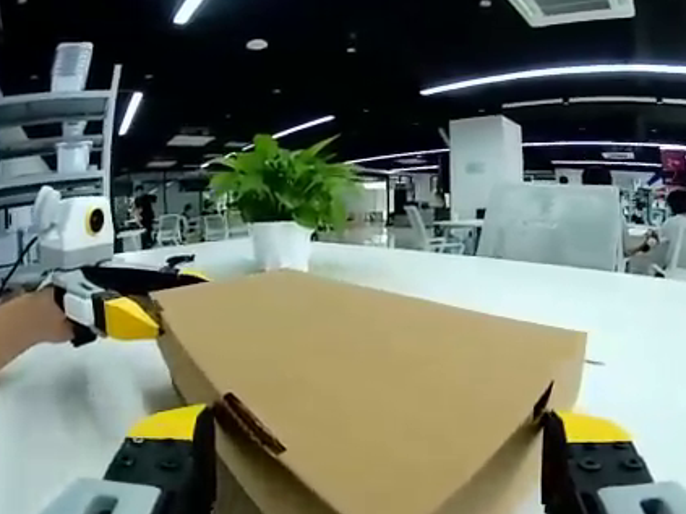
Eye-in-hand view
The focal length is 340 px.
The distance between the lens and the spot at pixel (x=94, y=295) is 20.7cm.
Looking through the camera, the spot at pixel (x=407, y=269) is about 85.0cm away.
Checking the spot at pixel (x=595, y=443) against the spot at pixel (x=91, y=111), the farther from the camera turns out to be the spot at pixel (x=91, y=111).
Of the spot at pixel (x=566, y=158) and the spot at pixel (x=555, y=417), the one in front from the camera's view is the spot at pixel (x=555, y=417).
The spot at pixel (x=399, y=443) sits 8.7cm from the camera.
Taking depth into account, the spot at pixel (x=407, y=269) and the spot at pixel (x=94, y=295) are 73.2cm apart.
